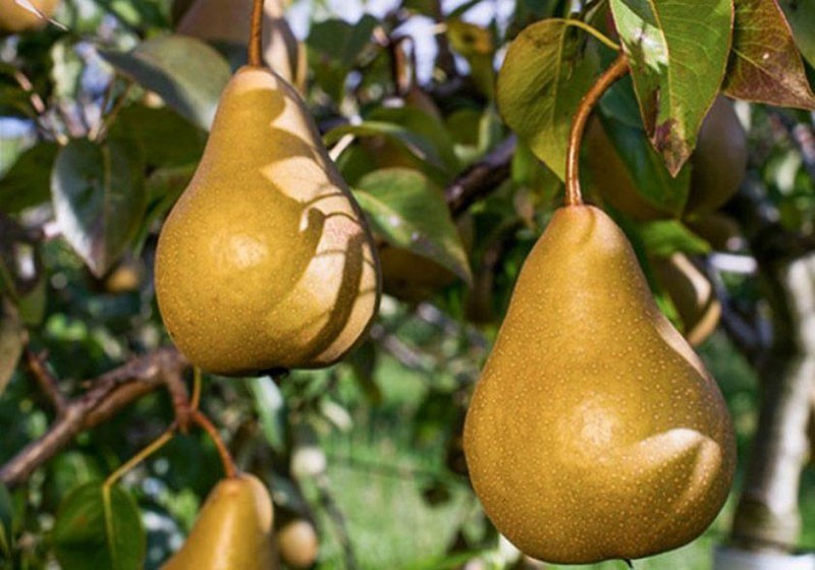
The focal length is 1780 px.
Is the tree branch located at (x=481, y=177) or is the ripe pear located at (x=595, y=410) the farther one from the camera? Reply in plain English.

The tree branch, it's more distant.

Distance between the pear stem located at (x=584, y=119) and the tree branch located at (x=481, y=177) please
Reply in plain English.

Looks like 182 mm.

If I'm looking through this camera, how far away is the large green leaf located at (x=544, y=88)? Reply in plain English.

Around 541 mm.

